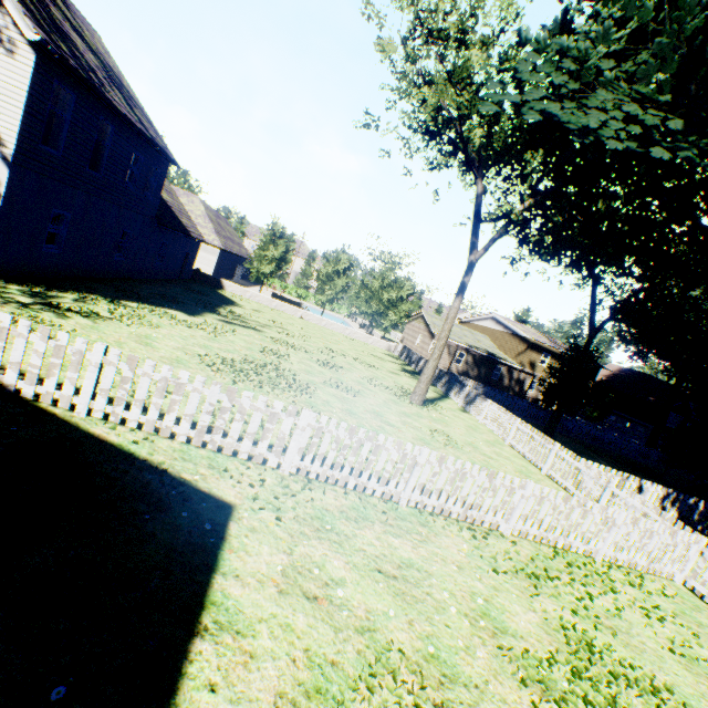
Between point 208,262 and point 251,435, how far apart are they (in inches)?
1373

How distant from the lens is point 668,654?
19.0ft

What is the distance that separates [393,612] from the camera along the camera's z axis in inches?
173

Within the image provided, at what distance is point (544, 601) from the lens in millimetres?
5895

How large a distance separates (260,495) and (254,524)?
0.72 metres

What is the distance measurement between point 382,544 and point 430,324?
3998cm

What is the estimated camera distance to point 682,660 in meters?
5.76

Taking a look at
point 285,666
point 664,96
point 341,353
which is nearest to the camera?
point 285,666

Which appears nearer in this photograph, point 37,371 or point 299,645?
point 299,645

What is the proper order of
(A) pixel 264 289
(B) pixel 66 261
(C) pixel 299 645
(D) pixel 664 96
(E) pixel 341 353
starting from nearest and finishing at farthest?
(C) pixel 299 645
(D) pixel 664 96
(B) pixel 66 261
(E) pixel 341 353
(A) pixel 264 289

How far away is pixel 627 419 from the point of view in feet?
174

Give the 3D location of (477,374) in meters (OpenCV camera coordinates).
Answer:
(14.36, 2.38, 41.22)

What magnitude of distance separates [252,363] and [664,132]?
598 inches

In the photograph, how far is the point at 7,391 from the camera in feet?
18.6

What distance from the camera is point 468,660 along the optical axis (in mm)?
4211

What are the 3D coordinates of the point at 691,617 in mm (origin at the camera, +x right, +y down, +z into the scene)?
(6910, 5395, 7238)

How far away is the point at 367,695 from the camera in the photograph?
3.41m

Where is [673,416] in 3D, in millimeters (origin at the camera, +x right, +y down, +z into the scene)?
(49558, 9705, 54969)

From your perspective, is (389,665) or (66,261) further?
(66,261)

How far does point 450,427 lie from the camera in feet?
49.1

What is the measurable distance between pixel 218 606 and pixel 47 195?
1480 centimetres

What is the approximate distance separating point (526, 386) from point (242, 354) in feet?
126

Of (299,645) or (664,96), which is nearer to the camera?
(299,645)
